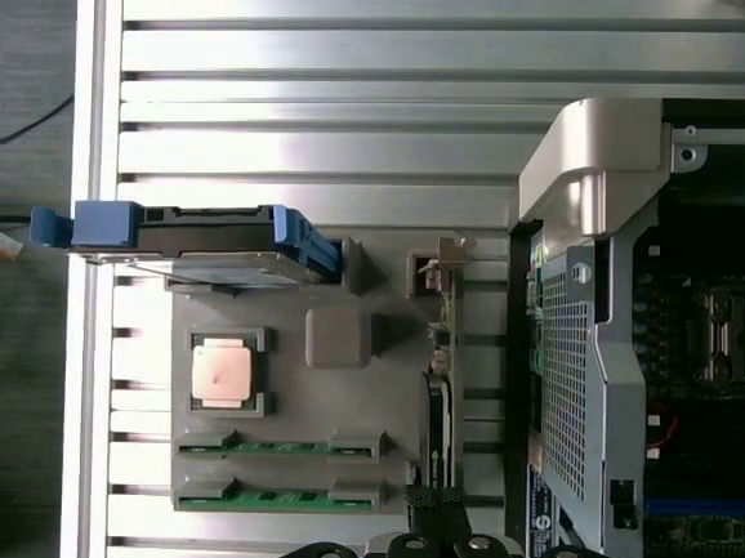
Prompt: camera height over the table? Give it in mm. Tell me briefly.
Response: It's 369mm up.

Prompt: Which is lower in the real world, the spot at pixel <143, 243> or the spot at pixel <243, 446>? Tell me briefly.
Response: The spot at pixel <243, 446> is lower.

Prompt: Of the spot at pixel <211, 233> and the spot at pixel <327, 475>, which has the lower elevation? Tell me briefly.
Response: The spot at pixel <327, 475> is lower.

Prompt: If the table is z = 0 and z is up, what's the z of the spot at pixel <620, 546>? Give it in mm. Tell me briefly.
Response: It's 154mm up.

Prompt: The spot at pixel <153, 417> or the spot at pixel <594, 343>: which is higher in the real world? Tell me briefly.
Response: The spot at pixel <594, 343> is higher.

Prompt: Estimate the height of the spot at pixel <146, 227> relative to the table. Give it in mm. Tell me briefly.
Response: Its height is 152mm.

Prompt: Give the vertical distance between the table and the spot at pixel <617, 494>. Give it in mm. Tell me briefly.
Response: It's 154mm up.

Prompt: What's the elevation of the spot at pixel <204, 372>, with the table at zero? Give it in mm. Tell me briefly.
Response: Its height is 19mm.

